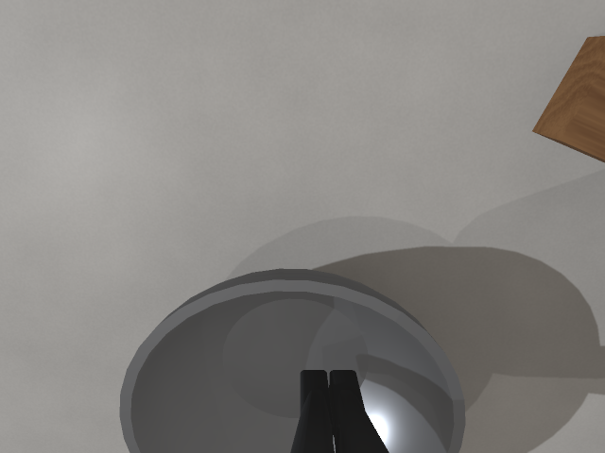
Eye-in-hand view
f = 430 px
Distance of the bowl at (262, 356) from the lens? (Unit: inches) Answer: roughly 5.6 inches
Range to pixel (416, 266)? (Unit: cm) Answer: roughly 13.2 centimetres
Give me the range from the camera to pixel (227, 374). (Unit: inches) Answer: roughly 5.7 inches
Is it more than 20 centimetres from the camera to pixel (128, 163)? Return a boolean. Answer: false
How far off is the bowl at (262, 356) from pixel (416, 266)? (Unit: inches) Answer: roughly 2.3 inches
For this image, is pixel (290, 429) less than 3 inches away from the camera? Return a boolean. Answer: false
